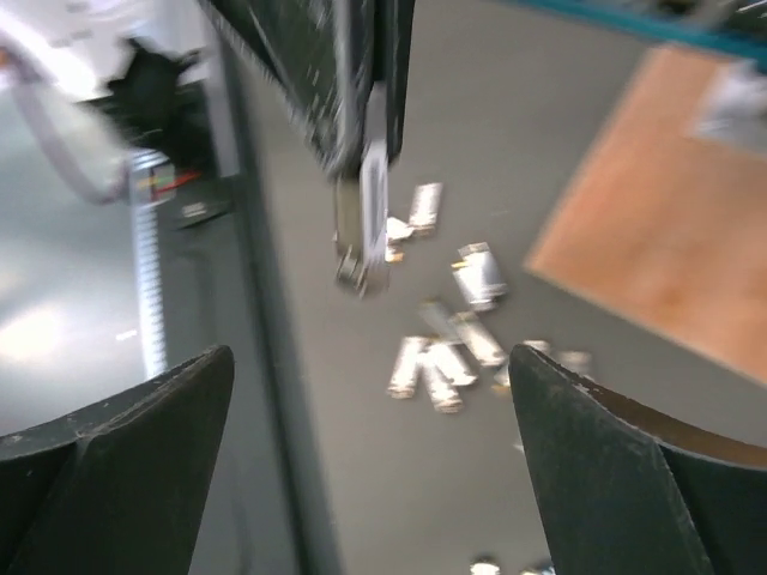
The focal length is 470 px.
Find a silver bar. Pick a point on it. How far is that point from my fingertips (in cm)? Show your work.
Where the fingertips would meet: at (371, 355), depth ≈ 14.9 cm
Silver bar: at (403, 382), depth ≈ 42.1 cm
Ahead = object depth − fingertip depth = 42.1 − 14.9 = 27.2 cm
Right of the fingertips ≈ 2.2 cm
Down from the fingertips ≈ 6.2 cm
Straight-line distance = √(ahead² + right² + down²) = √(27.2² + 2.2² + 6.2²) = 28.0 cm
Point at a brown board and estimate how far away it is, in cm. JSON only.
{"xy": [653, 236], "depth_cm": 39.3}
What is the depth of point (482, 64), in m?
0.49
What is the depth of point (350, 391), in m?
0.44
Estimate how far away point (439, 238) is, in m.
0.45
